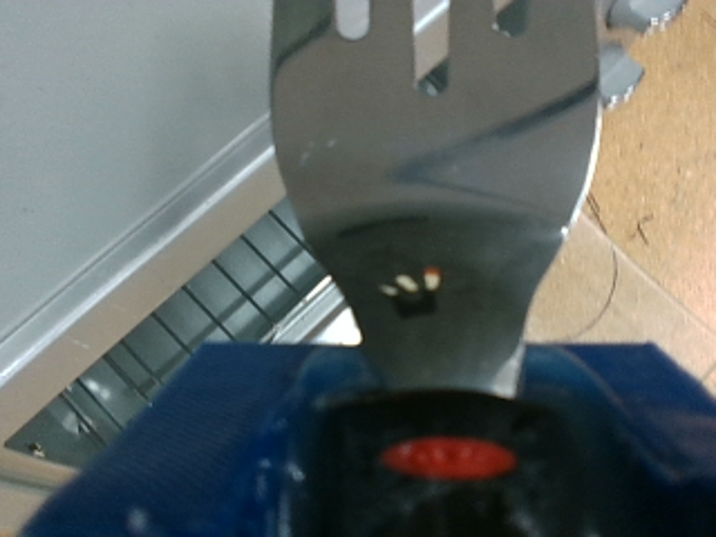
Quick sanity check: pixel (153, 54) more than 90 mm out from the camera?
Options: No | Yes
Yes
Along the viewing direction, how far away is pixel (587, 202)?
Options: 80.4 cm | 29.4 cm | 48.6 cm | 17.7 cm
48.6 cm
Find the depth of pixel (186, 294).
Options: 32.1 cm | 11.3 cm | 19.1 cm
32.1 cm
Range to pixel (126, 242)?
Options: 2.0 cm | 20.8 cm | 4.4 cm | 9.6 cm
20.8 cm
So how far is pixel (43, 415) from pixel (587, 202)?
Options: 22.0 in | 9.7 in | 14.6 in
14.6 in
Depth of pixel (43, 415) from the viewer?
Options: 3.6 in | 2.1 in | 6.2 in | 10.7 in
10.7 in
